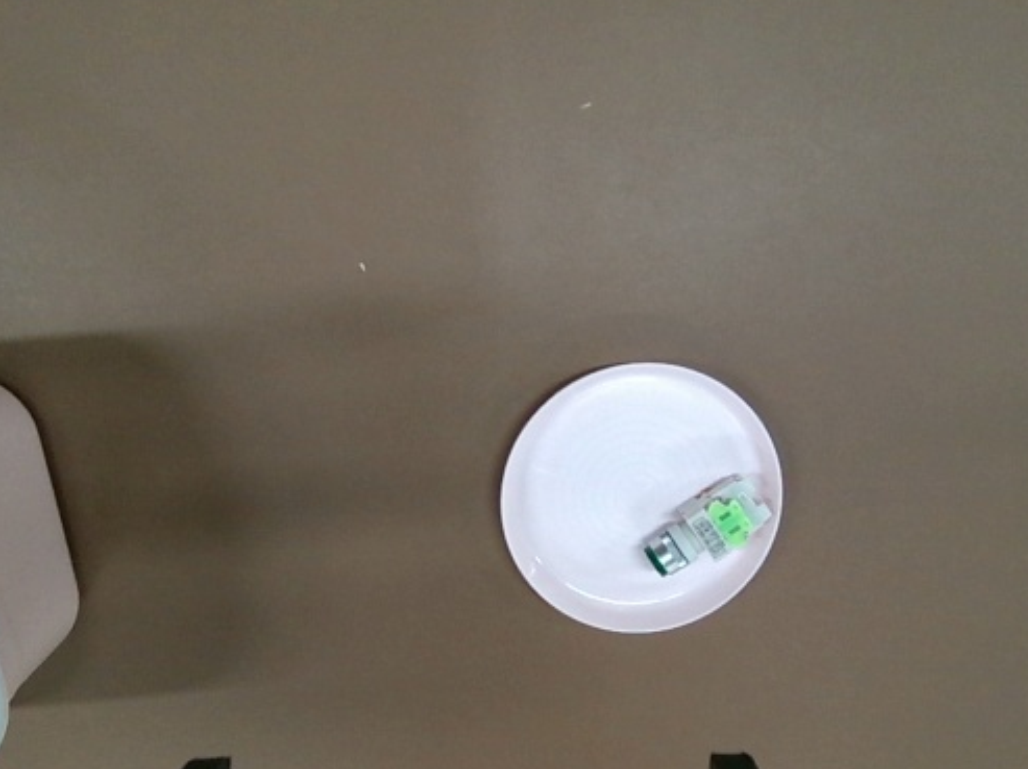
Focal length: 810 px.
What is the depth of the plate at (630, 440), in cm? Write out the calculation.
True span ≈ 18.5 cm
Opposite edges: (501, 498), (780, 498)
Span in the image = 780 - 501 = 279 px
Distance = focal length · true span / span in the image = 810 · 18.5 / 279 = 53.7 cm
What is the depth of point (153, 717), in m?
0.586
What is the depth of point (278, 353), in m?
0.521
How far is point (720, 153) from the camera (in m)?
0.492
